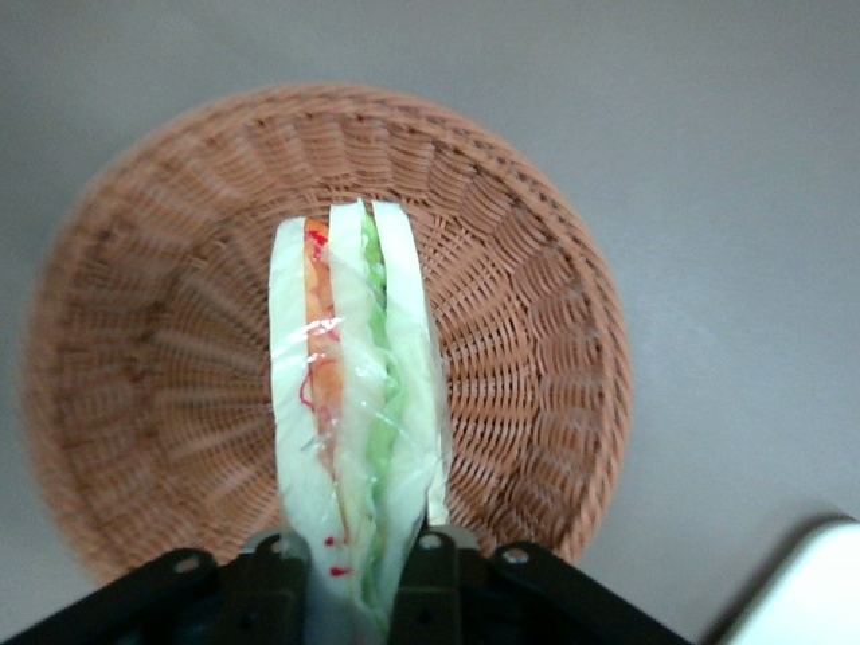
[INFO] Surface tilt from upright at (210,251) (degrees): 88
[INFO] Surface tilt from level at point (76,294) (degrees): 53
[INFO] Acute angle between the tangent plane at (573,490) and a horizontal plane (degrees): 63
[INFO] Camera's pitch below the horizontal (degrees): 85
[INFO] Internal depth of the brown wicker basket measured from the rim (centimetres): 4
